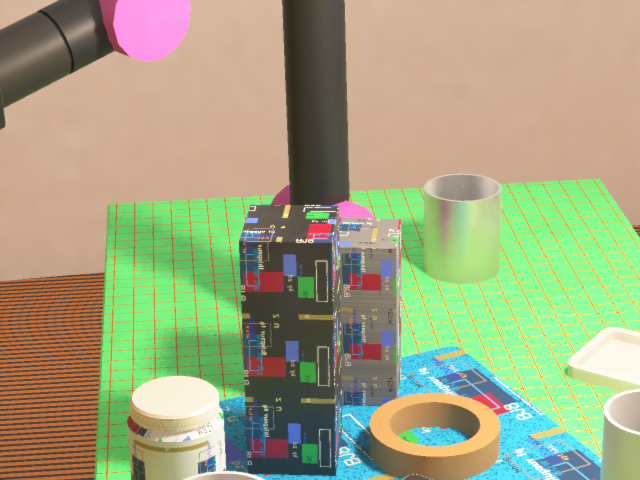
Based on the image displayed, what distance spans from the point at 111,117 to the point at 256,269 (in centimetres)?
241.0

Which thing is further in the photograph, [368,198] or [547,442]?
[368,198]

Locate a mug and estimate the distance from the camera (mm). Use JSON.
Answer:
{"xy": [462, 228], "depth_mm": 1752}

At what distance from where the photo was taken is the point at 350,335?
4.960ft

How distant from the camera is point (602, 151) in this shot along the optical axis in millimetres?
3957

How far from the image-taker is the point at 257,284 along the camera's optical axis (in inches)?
53.75

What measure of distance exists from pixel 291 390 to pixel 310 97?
31.6 centimetres

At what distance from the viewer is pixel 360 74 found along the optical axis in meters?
3.78

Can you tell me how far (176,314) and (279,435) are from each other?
1.099 ft

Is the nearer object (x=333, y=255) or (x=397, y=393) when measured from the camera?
(x=333, y=255)

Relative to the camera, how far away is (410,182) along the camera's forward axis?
390.2cm

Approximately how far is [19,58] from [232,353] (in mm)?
401

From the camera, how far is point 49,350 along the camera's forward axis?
3.50 m

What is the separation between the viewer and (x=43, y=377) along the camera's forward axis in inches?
133.59

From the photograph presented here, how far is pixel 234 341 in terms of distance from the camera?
1.66m

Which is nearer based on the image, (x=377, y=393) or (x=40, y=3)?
(x=377, y=393)

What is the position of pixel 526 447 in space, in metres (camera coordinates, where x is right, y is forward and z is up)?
(0.174, 1.466, -0.175)

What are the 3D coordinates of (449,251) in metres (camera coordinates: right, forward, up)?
(0.131, 1.766, -0.012)
